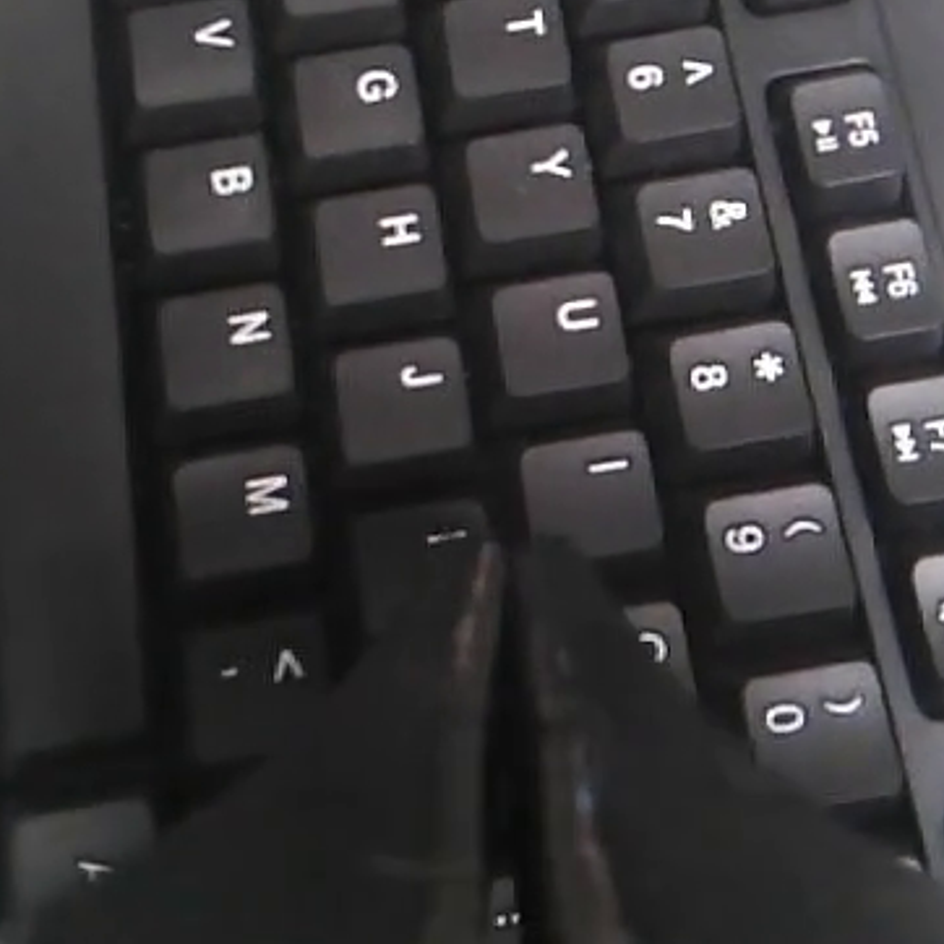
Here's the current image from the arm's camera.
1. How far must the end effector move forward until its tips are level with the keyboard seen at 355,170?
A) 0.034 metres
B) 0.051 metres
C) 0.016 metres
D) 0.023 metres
B) 0.051 metres
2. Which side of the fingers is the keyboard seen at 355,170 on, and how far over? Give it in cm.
1.7 centimetres to the left.
